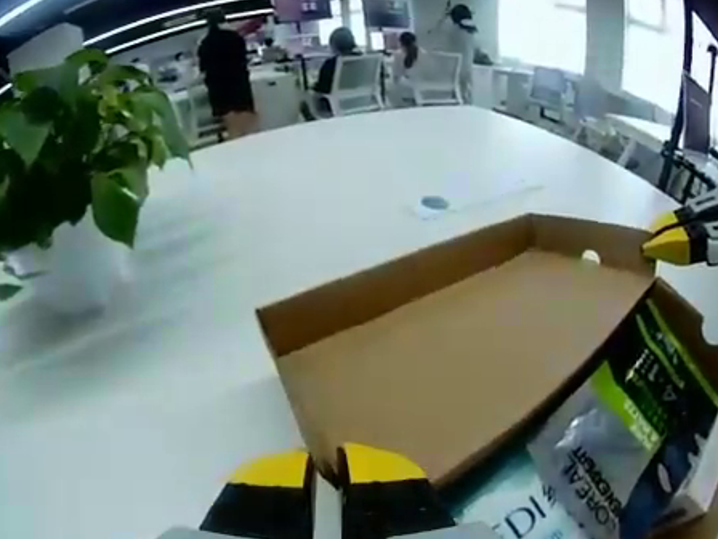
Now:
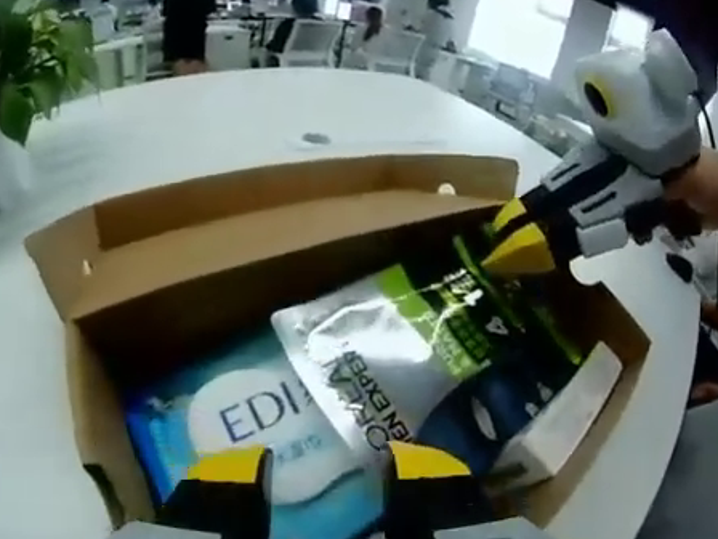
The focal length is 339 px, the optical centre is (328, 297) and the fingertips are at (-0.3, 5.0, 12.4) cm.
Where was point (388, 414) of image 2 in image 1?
[608, 495]
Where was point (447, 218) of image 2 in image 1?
[627, 313]
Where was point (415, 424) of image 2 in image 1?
[625, 497]
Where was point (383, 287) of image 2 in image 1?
[598, 391]
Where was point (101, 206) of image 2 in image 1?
[267, 310]
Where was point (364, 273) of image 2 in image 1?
[579, 380]
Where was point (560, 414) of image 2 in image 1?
[708, 458]
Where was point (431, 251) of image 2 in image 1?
[625, 343]
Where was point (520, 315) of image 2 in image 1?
[681, 376]
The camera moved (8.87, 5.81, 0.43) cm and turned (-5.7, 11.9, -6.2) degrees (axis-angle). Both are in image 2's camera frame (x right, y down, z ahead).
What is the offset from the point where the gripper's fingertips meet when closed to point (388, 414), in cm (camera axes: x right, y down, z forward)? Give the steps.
Match in image 1: (608, 495)
Lens distortion: too large to triangulate
Depth by eye ≈ 14.8 cm
Right of the camera ≈ 2.8 cm
Down from the camera ≈ 5.4 cm
Offset = (right, down, depth) - fingertips = (2.8, 5.4, 14.8) - (-0.3, 5.0, 12.4) = (3.1, 0.4, 2.4) cm
If I closed now, would that point be between the fingertips? no
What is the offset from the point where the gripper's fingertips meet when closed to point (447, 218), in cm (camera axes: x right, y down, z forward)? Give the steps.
Match in image 1: (627, 313)
Lens distortion: too large to triangulate
Depth by eye ≈ 19.8 cm
Right of the camera ≈ 7.4 cm
Down from the camera ≈ -4.9 cm
Offset = (right, down, depth) - fingertips = (7.4, -4.9, 19.8) - (-0.3, 5.0, 12.4) = (7.7, -9.9, 7.4) cm
If I closed now, would that point be between the fingertips? no
